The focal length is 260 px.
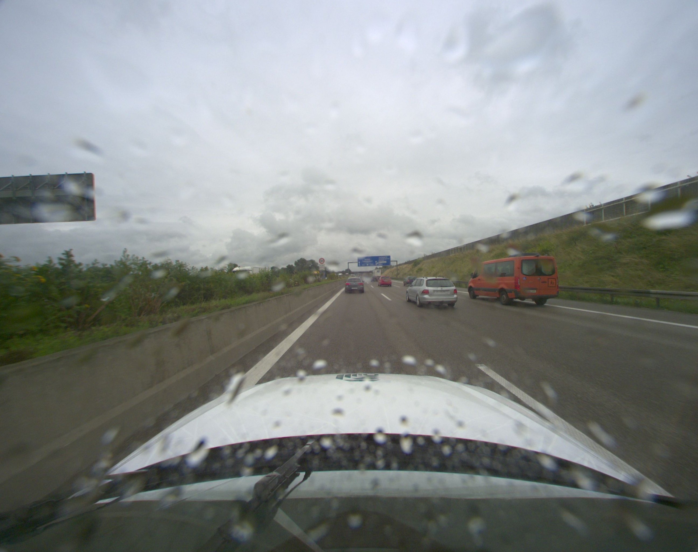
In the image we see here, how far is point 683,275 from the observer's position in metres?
14.1

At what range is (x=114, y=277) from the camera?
15.6ft

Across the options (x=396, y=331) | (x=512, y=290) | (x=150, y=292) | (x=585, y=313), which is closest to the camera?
(x=150, y=292)

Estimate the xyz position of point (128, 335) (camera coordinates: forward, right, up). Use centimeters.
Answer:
(282, -244, -66)

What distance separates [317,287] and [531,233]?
3637 centimetres

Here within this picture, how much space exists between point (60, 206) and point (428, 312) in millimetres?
23044

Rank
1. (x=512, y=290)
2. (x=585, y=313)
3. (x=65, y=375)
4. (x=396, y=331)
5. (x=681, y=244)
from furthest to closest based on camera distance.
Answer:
(x=681, y=244), (x=512, y=290), (x=585, y=313), (x=396, y=331), (x=65, y=375)

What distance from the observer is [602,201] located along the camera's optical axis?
3227 cm

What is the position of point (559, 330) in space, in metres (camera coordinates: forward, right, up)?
(7.02, 5.53, -1.47)

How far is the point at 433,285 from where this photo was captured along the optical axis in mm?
10869

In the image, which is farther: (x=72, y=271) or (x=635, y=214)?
(x=635, y=214)

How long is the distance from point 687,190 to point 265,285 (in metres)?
31.2

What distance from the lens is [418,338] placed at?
20.4 feet

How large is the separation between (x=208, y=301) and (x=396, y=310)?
23.8ft

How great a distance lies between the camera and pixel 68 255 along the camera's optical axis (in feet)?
12.4

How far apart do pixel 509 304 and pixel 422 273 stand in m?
63.4

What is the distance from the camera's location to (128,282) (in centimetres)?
498

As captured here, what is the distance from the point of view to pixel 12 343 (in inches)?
111

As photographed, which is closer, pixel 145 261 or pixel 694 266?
pixel 145 261

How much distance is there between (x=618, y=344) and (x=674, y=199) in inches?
1032

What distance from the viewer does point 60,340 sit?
119 inches

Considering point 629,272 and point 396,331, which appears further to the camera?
point 629,272

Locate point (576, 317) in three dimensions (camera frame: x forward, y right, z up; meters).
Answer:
(8.86, 7.57, -1.44)
